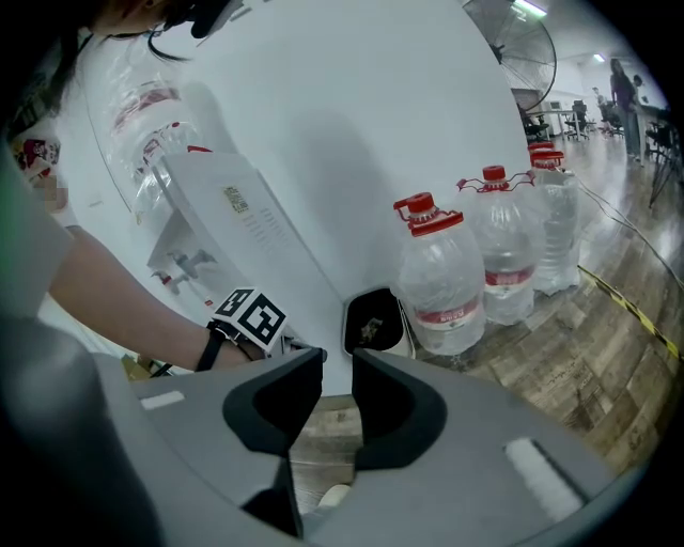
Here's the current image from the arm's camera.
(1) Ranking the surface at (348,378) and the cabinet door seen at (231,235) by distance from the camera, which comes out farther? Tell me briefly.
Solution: That would be the surface at (348,378).
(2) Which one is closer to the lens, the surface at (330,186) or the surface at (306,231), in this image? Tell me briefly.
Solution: The surface at (330,186), it seems.
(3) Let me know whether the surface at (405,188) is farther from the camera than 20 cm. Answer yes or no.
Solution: yes
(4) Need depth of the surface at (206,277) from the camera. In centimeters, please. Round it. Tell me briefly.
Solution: Roughly 29 cm.
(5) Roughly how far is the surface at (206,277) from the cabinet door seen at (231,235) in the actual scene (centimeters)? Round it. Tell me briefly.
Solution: 12 cm
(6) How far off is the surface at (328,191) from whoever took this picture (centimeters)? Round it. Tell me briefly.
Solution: Depth: 44 cm.
